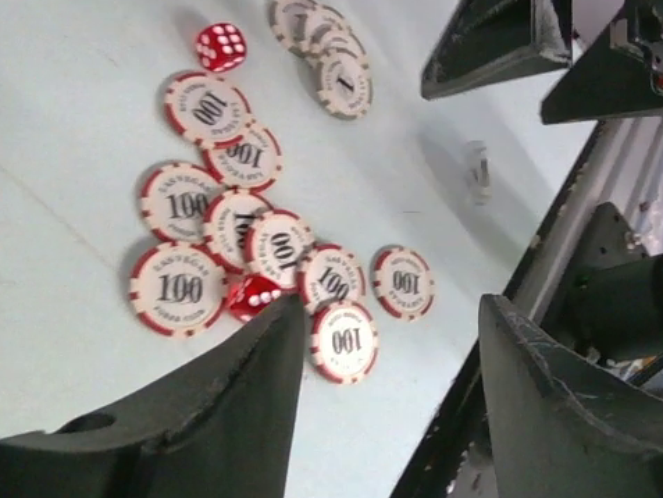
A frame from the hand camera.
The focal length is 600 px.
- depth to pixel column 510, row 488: 98 millimetres
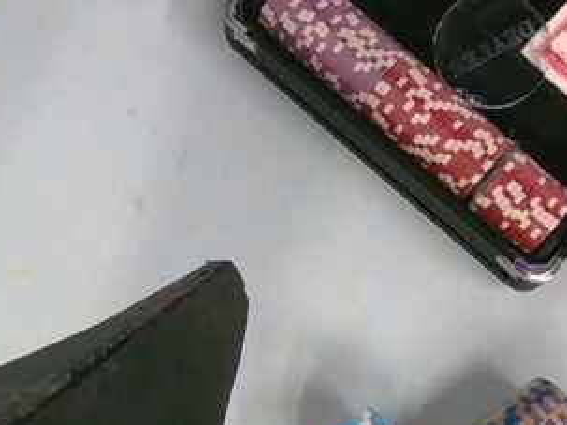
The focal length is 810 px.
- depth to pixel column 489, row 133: 376 millimetres
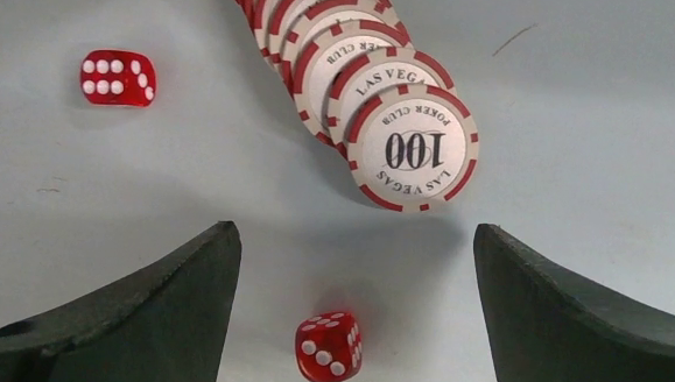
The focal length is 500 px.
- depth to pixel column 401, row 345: 167 millimetres
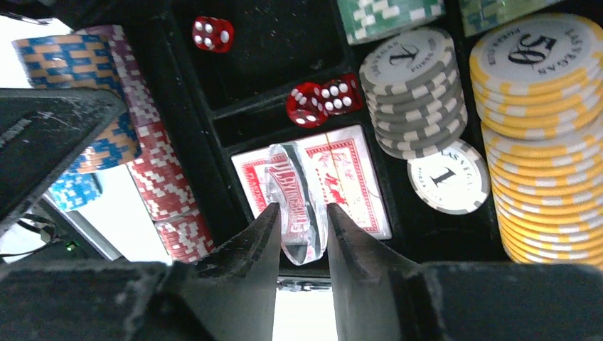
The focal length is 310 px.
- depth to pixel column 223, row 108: 192 millimetres
